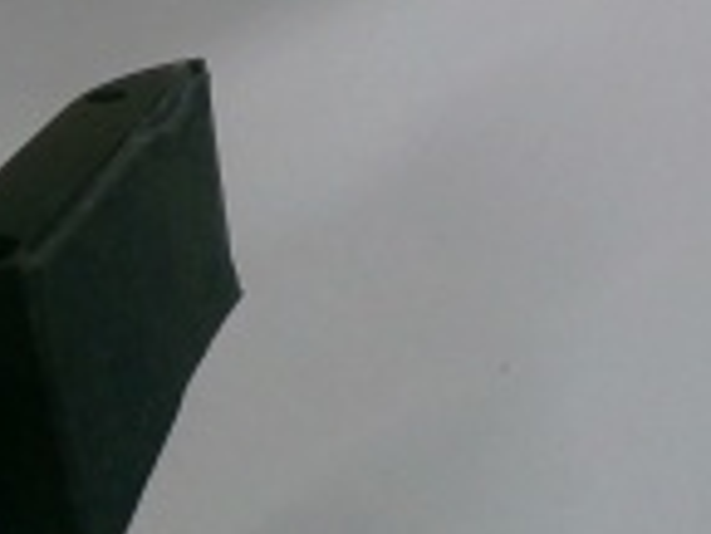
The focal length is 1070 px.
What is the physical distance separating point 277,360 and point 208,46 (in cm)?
6.3

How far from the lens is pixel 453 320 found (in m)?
0.188

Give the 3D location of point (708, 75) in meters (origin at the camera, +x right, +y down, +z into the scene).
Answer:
(0.076, -0.041, 0.218)

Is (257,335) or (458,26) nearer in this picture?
(257,335)

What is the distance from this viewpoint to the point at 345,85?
20.5 centimetres

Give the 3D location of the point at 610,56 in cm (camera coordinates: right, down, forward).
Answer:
(5.4, -4.4, 21.6)

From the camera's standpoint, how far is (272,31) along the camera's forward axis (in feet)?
0.683

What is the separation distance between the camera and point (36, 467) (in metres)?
0.081

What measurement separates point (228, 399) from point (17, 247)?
0.103 m

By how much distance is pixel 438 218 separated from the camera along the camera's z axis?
0.196 m

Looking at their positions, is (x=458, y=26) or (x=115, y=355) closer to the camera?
(x=115, y=355)

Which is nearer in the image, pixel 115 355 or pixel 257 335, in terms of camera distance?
pixel 115 355

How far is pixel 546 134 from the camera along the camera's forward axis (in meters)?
0.206

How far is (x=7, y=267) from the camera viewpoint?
75mm

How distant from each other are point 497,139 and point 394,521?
75 millimetres

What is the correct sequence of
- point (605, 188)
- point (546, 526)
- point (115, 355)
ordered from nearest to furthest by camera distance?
point (115, 355)
point (546, 526)
point (605, 188)

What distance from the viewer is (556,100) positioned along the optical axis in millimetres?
210

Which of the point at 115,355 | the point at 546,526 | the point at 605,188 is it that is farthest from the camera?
the point at 605,188

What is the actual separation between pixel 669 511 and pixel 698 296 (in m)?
0.041

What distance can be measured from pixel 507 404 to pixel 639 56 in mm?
83

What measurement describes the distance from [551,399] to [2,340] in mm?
123

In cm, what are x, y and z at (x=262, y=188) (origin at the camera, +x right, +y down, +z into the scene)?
(-1.6, -1.4, 19.4)

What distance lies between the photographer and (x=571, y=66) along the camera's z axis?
0.702 feet
